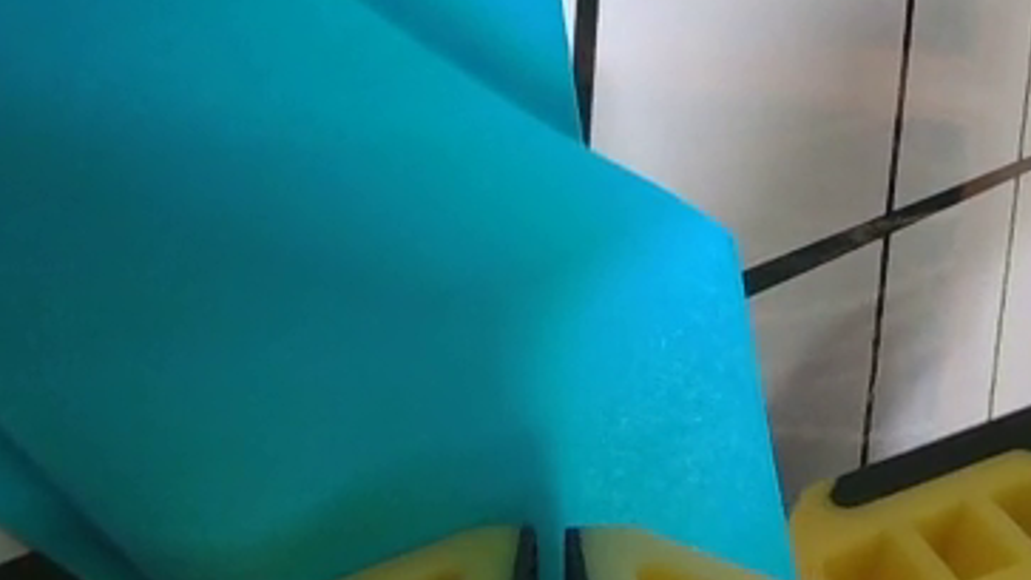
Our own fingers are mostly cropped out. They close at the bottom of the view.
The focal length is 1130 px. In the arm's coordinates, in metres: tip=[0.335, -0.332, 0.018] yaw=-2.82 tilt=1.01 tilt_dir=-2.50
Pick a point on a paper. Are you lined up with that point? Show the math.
Paper: pixel (200, 18)
Where the gripper would land if lowered vertically: (551, 575)
Gap right in the picture: about -0.028 m
Gap up in the picture: about 0.047 m
Picture right, in the arm's axes = (cos(yaw), sin(yaw)) = (cos(-2.82), sin(-2.82)) = (-0.949, -0.316)
Picture up, in the arm's axes = (-sin(yaw), cos(yaw)) = (0.316, -0.949)
Move = gap right * picture right + gap up * picture up = -0.028 * (-0.949, -0.316) + 0.047 * (0.316, -0.949) = (0.041, -0.036) m
Goal = tip + move = (0.335, -0.332) + (0.041, -0.036) = (0.376, -0.368) m
Distance to move = sqrt(0.041^2 + (-0.036)^2) = 0.055 m
Lined up (within 0.02 m)? 0.055 >= 0.02, so no
